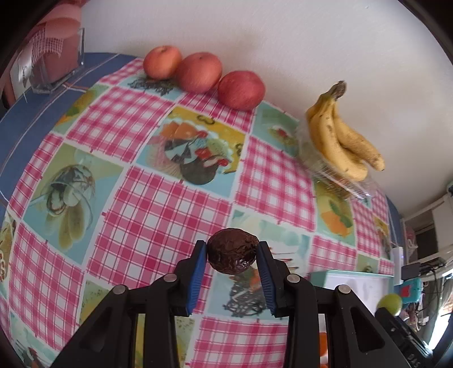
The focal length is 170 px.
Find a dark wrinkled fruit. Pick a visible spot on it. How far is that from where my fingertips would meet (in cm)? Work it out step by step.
Where the fingertips would meet: at (229, 244), depth ≈ 13.1 cm
Dark wrinkled fruit: at (232, 248), depth ≈ 11.2 cm
Ahead = object depth − fingertip depth = 11.2 − 13.1 = -1.9 cm
Right of the fingertips ≈ 0.2 cm
Down from the fingertips ≈ -0.2 cm
Straight-line distance = √(ahead² + right² + down²) = √((-1.9)² + 0.2² + (-0.2)²) = 1.9 cm
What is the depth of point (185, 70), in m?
0.213
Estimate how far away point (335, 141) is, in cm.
20.9
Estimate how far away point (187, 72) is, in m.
0.213
